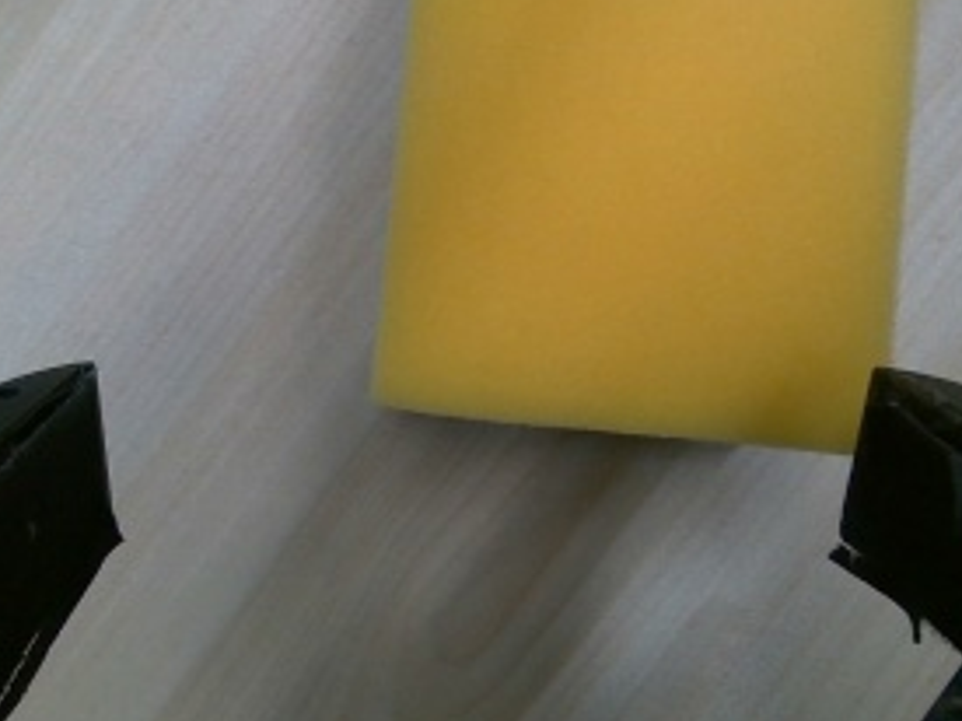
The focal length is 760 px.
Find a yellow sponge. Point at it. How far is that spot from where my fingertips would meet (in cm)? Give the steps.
Where the fingertips would meet: at (471, 400), depth ≈ 11.4 cm
Yellow sponge: at (648, 166), depth ≈ 10.1 cm
Ahead = object depth − fingertip depth = 10.1 − 11.4 = -1.3 cm
Right of the fingertips ≈ 2.3 cm
Down from the fingertips ≈ -3.2 cm
Total distance = √(ahead² + right² + down²) = √((-1.3)² + 2.3² + (-3.2)²) = 4.1 cm
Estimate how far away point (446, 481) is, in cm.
13.3
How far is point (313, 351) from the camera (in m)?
0.135
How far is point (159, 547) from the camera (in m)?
0.135
